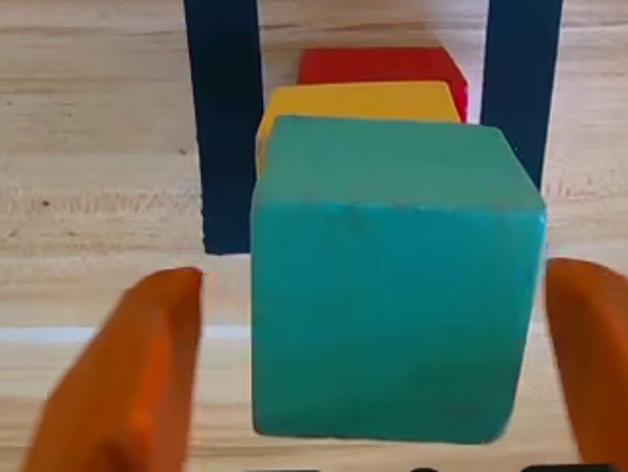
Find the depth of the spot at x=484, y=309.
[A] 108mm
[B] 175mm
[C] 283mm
A

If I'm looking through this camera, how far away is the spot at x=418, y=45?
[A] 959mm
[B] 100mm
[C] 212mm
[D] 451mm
C

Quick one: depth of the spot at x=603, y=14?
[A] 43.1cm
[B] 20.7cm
B

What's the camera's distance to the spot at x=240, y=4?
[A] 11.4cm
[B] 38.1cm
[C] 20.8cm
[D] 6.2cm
C

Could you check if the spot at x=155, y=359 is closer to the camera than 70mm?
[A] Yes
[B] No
B

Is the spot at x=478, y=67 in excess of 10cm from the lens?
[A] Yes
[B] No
A

